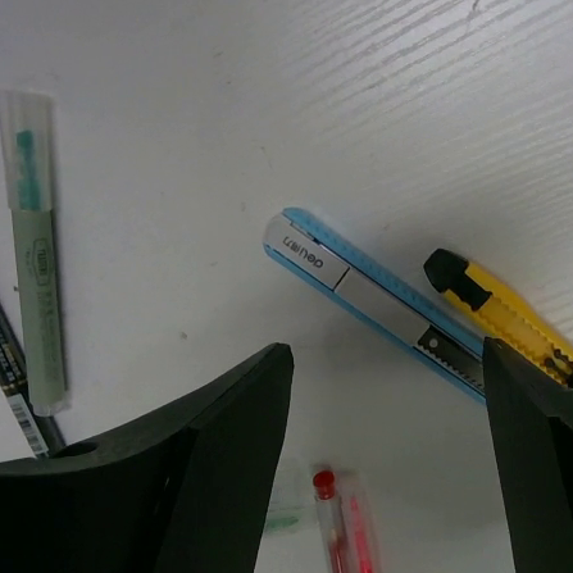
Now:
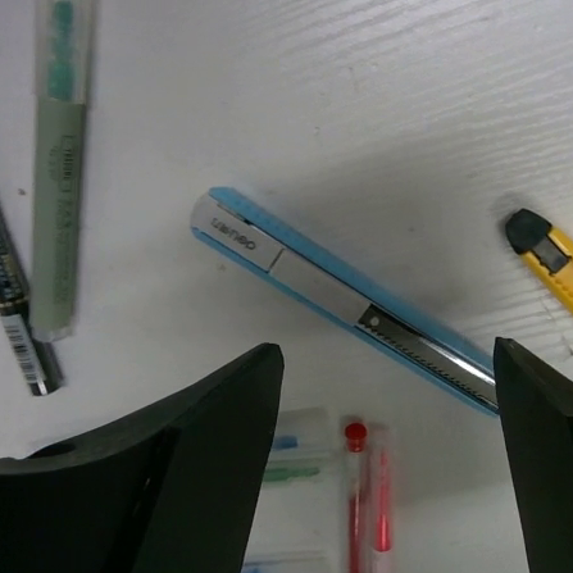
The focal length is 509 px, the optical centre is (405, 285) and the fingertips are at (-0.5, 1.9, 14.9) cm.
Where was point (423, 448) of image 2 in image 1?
[392, 491]
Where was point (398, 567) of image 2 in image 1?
out of view
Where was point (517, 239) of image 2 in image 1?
[435, 278]
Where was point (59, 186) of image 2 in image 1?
[37, 281]
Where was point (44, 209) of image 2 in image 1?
[28, 302]
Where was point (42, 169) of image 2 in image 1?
[23, 269]
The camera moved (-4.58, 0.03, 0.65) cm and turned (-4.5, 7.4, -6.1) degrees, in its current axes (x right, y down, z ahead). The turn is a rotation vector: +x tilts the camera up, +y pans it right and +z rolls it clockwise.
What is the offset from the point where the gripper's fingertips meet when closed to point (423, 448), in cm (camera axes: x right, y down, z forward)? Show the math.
Match in image 1: (392, 491)
Lens distortion: small
With the camera's turn undone = (392, 491) rotated by (4.5, -7.4, 6.1) degrees = (307, 442)
Parallax in x = 307 - 423 = -116 px
Pixels from centre = 307 - 405 = -98 px
Depth = (focal length * move right - pixels from centre * move ahead) / parallax = (509 * (-4.58) - (-98) * 0.65) / (-116) = (-2331.22 - (-63.7)) / (-116) = -2267.52 / (-116) = 19.5 cm
Right of the camera = (x - centre x) * depth / focal length = (423 - 405) * 19.5 / 509 = 0.7 cm
Down from the camera = (y - centre y) * depth / focal length = (448 - 285) * 19.5 / 509 = 6.2 cm
From the fingertips = (right, down, depth) - fingertips = (0.7, 6.2, 19.5) - (-0.5, 1.9, 14.9) = (1.2, 4.3, 4.6) cm
Between the fingers? no
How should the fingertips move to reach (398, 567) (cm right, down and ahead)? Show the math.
Match in image 1: out of view, so can't triangulate
Depth by eye ≈ 21.9 cm
Right of the camera ≈ -0.3 cm
Down from the camera ≈ 12.3 cm
From the fingertips = (right, down, depth) - fingertips = (-0.3, 12.3, 21.9) - (-0.5, 1.9, 14.9) = (0.2, 10.4, 7.0) cm
Between the fingers? no
